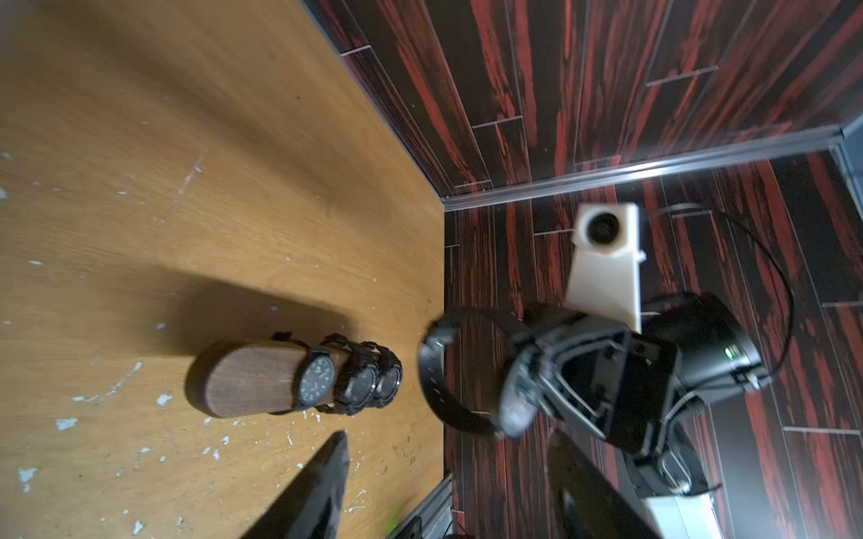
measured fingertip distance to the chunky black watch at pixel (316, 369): 19.9 centimetres.
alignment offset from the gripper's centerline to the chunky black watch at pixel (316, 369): Left: 10.8 centimetres and down: 9.9 centimetres.
